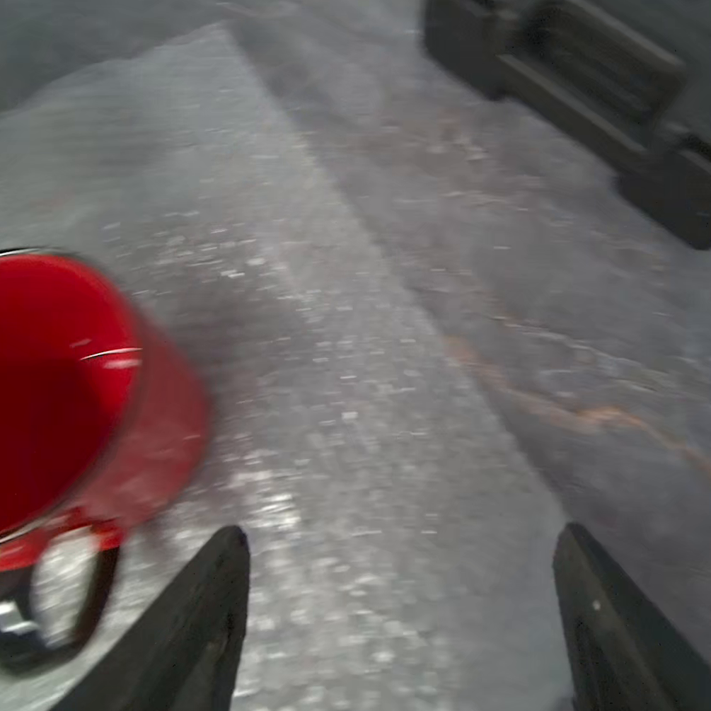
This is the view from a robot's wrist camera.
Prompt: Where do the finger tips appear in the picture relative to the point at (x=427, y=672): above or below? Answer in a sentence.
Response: In the picture, the finger tips are above the point at (x=427, y=672).

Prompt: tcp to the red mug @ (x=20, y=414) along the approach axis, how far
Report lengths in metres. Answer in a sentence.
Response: Moving straight along its axis, the tool tip reaches the level of the red mug @ (x=20, y=414) after 0.085 metres.

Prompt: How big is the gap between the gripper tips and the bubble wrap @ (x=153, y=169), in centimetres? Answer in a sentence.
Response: The gap from the gripper tips to the bubble wrap @ (x=153, y=169) is around 28.6 centimetres.

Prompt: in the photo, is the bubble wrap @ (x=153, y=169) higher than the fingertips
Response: Yes.

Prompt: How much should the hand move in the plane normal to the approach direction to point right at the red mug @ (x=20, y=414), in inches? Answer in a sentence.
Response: In the gripper's frame, pointing the fingers straight at the red mug @ (x=20, y=414) calls for a shift of 6.0 inches left and 1.4 inches down.

